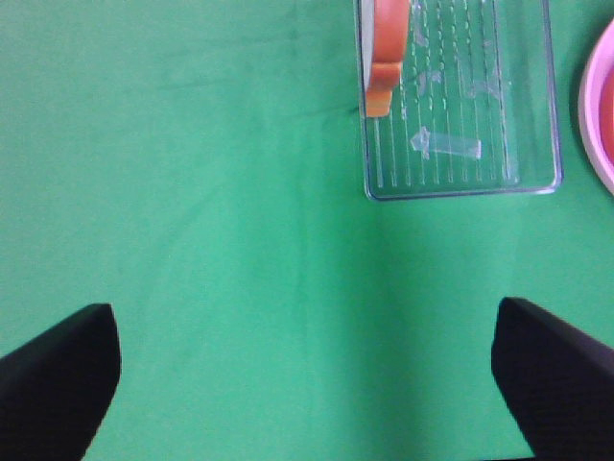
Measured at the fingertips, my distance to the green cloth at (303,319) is 10 inches.
